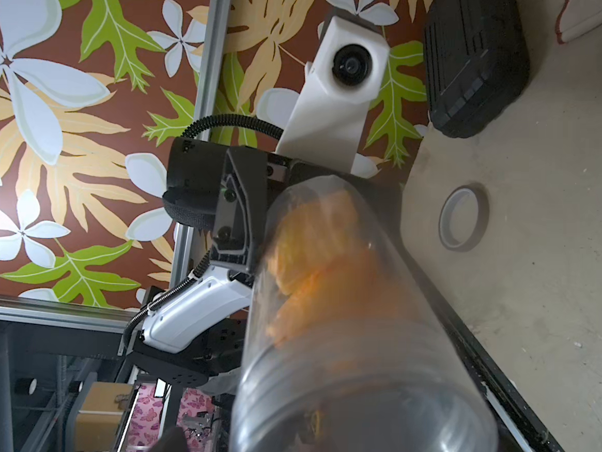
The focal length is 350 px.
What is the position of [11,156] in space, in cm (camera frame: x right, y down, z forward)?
(-48.2, -10.5, 63.5)

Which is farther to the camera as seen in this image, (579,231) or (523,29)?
(523,29)

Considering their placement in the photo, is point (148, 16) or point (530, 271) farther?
point (148, 16)

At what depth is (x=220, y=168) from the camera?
0.926 feet

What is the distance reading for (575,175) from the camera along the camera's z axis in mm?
345

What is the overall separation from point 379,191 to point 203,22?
523 millimetres

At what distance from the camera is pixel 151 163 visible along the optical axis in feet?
2.190

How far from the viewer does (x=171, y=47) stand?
60.5 centimetres

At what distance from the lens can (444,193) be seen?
0.566 meters

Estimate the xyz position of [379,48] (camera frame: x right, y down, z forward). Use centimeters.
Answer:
(4.1, -8.4, 18.0)

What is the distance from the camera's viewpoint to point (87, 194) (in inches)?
26.53

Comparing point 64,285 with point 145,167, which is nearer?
point 145,167

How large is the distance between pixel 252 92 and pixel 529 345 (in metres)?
0.563

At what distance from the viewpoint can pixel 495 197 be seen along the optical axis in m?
0.450

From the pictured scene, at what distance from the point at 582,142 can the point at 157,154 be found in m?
0.638

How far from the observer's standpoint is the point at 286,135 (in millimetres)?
215

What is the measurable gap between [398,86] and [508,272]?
41.5cm
